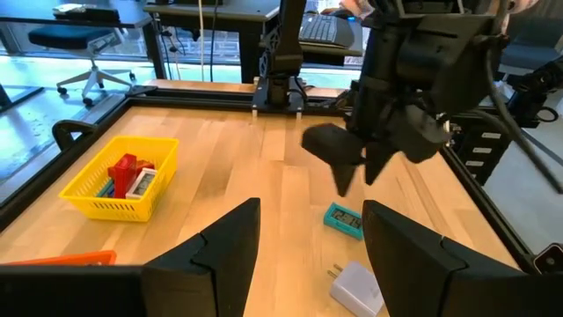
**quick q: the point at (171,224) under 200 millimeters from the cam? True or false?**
False.

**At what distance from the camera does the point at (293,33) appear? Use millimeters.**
567

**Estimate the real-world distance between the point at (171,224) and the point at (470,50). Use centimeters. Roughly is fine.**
41

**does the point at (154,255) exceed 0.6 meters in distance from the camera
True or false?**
False.

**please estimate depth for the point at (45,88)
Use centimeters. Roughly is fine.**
270

